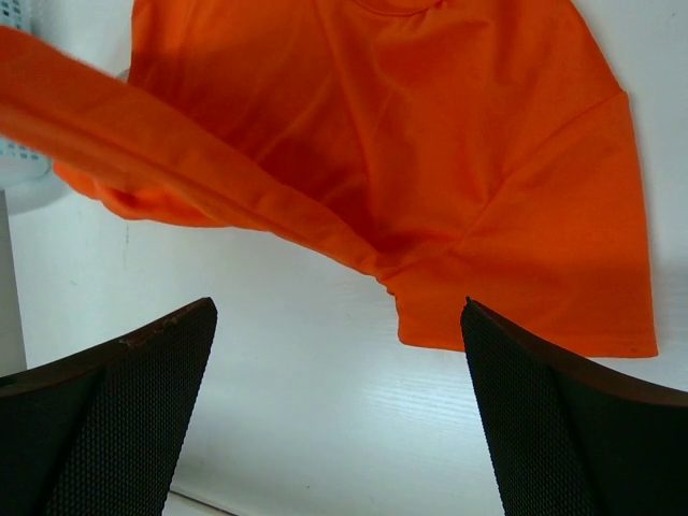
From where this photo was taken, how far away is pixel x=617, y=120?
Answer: 22.6 centimetres
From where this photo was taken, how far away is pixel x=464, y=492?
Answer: 29.4 centimetres
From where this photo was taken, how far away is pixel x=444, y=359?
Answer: 29.5 centimetres
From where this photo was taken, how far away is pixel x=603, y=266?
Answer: 23.6 centimetres
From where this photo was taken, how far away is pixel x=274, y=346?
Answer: 37.7 centimetres
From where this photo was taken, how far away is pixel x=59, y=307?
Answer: 58.2 centimetres
